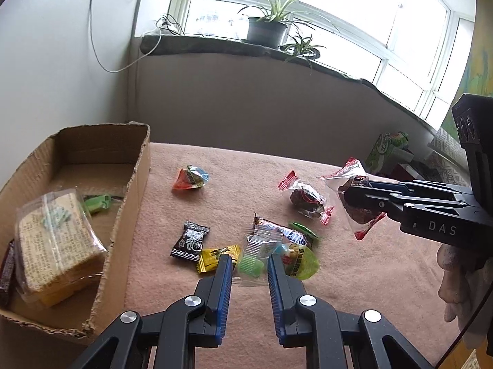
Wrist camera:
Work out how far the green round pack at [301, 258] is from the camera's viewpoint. 20.5 cm
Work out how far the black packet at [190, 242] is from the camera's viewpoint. 20.2 cm
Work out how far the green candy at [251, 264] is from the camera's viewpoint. 12.2 cm
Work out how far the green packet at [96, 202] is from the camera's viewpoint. 20.2 cm
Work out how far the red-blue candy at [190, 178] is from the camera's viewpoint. 26.0 cm
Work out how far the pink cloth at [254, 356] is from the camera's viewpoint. 14.1 cm
